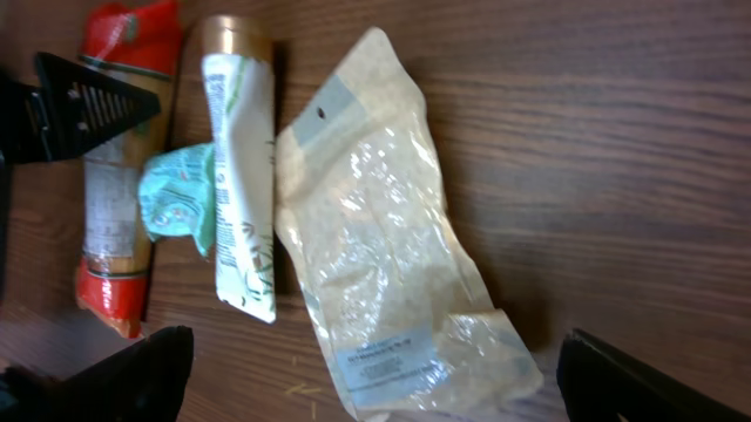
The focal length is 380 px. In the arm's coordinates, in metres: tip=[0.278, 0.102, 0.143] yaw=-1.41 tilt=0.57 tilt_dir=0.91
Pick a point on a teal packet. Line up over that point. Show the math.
Teal packet: at (176, 188)
Spot straight below the gripper: (462, 270)
Offset right in the image ≈ -0.229 m
Offset up in the image ≈ 0.046 m
Image right, in the arm's axes = (cos(yaw), sin(yaw)) = (cos(-1.41), sin(-1.41)) = (0.160, -0.987)
Image up, in the arm's axes = (-sin(yaw), cos(yaw)) = (0.987, 0.160)
Move = offset right × image right + offset up × image up = -0.229 × (0.160, -0.987) + 0.046 × (0.987, 0.160) = (0.009, 0.233) m
Goal = tip + move = (0.278, 0.102) + (0.009, 0.233) = (0.287, 0.335) m
Distance to move = √(0.009² + 0.233²) = 0.233 m
Lined up to begin with (within 0.02 m)? 0.233 ≥ 0.02, so no
